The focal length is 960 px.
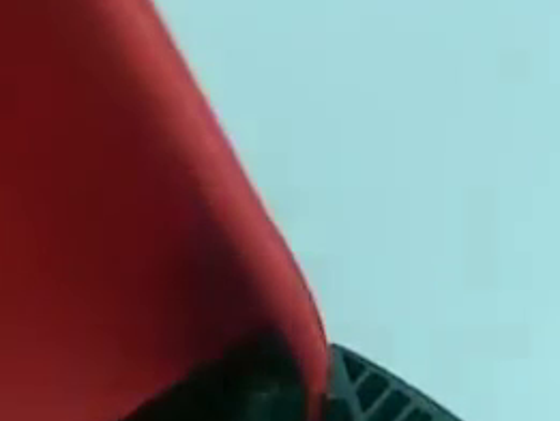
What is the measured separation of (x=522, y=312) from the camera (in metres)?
0.541

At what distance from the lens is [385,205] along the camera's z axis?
1.806ft

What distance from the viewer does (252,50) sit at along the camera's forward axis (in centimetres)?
55.8

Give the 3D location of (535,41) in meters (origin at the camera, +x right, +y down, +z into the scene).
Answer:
(0.143, -0.095, 0.529)

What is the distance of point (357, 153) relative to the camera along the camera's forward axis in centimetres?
55.1

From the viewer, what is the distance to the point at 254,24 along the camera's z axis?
1.828 feet

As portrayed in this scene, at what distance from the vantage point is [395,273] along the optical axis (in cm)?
55.2

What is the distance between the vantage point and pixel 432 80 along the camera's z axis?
1.773ft

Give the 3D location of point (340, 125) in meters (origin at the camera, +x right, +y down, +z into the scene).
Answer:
(0.034, -0.049, 0.552)

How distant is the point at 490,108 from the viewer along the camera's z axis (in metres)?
0.536

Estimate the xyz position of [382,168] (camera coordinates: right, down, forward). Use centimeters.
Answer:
(5.9, -2.4, 54.9)

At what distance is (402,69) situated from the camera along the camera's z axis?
543mm
